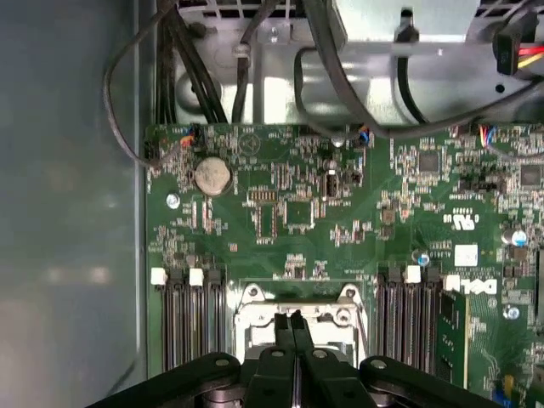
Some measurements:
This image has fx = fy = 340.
<question>How far is the round silver coin battery from where the picture was taken, in m? Use a full sentence.</question>
<answer>The camera is 0.187 meters from the round silver coin battery.</answer>
<question>How far is it from the round silver coin battery near (212, 175) over to the green motherboard near (297, 212), in m? Tell me briefly.</question>
<answer>roughly 0.052 meters</answer>
<question>Ignore everything else; how wide is the round silver coin battery, in m? Tell me briefly.</question>
<answer>Something like 0.021 meters.</answer>
